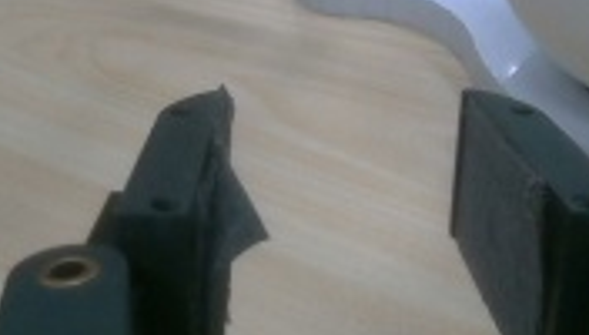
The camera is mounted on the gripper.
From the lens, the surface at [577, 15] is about 181 millimeters away.
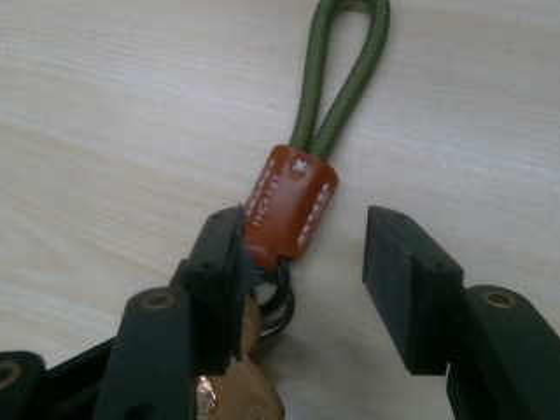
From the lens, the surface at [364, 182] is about 135 millimeters away.
